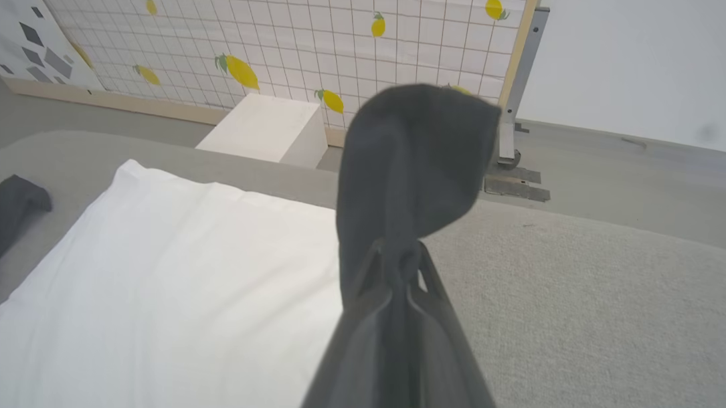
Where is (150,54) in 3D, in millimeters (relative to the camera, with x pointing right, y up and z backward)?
(-605, 428, -989)

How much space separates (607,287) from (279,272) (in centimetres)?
31.4

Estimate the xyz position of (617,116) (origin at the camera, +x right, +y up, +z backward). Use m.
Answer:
(0.698, 0.243, -0.859)

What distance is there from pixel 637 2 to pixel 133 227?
1.017 metres

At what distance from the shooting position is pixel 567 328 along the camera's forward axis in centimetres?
26.8

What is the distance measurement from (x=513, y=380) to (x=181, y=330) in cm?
27.6

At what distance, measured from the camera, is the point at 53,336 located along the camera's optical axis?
0.950 ft

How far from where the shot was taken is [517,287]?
0.979ft

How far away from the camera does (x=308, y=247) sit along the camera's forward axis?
338 mm

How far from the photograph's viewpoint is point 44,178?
0.452m

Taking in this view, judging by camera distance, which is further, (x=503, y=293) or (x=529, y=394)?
(x=503, y=293)

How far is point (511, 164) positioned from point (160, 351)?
2.876 ft

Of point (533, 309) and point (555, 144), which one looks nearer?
point (533, 309)

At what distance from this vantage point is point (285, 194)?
40.1 centimetres

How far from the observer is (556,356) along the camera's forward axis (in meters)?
0.253

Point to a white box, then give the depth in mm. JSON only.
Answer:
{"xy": [266, 128], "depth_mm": 865}

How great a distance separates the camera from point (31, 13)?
100.8cm

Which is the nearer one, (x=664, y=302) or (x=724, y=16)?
(x=664, y=302)
